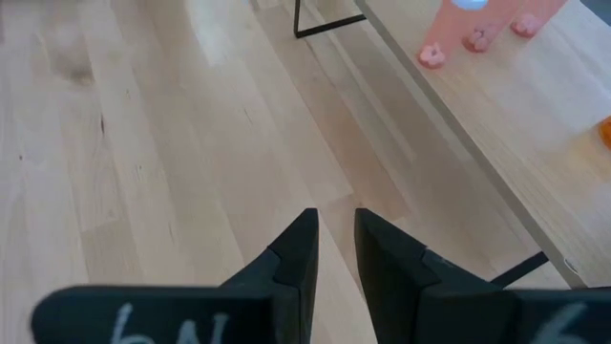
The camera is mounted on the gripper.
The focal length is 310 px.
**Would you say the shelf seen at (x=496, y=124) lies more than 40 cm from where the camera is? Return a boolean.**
false

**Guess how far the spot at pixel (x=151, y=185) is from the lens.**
34.4 cm

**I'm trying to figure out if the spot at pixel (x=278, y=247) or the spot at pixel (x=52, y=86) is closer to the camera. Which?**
the spot at pixel (x=278, y=247)

